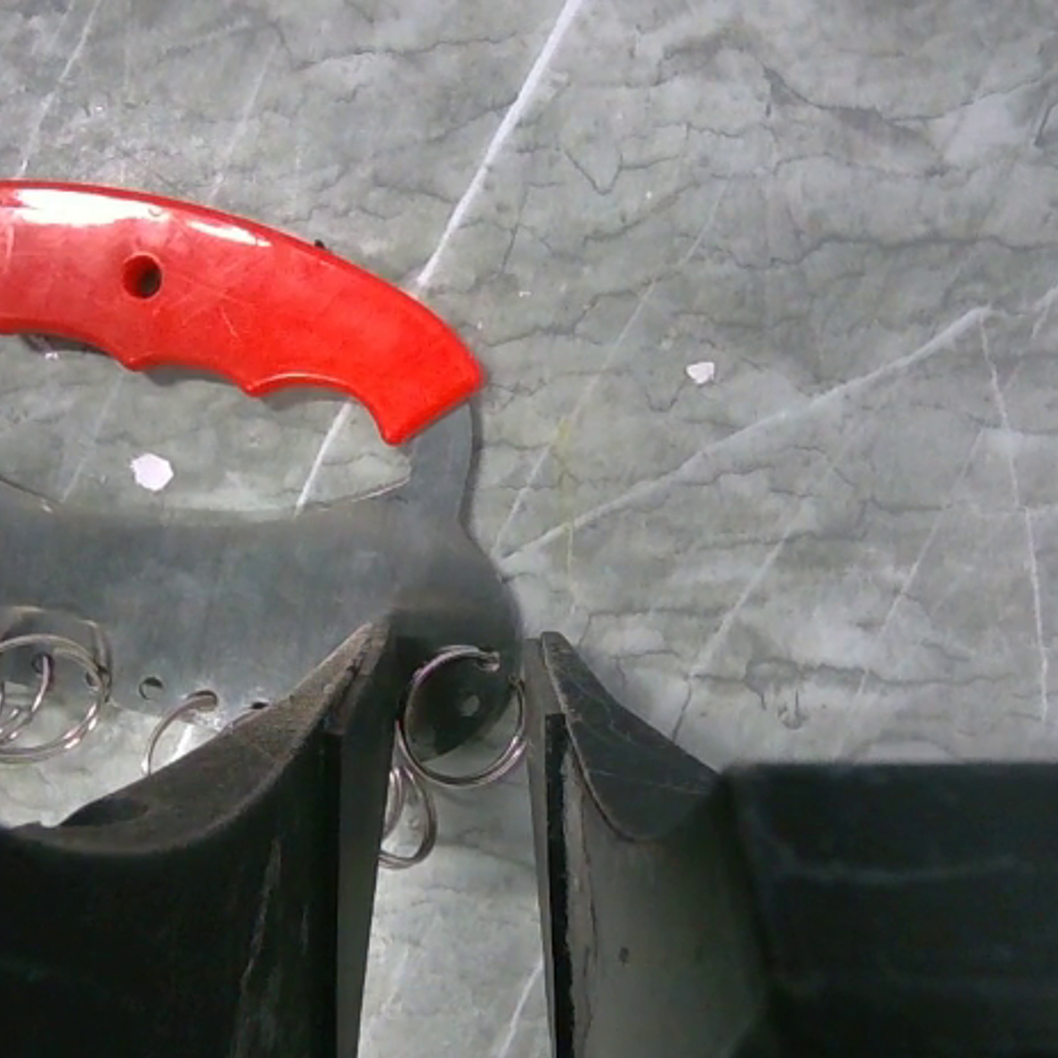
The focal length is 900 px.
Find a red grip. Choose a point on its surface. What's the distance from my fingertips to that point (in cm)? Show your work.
Where the fingertips would meet: pixel (477, 642), depth ≈ 14.9 cm
Red grip: pixel (147, 279), depth ≈ 15.3 cm
Ahead = object depth - fingertip depth = 15.3 - 14.9 = 0.4 cm
Right of the fingertips ≈ -5.7 cm
Down from the fingertips ≈ -6.2 cm
Distance = √(ahead² + right² + down²) = √(0.4² + (-5.7)² + (-6.2)²) = 8.4 cm
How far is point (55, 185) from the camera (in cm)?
14.9
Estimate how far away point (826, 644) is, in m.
0.151
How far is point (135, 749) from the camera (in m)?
0.164
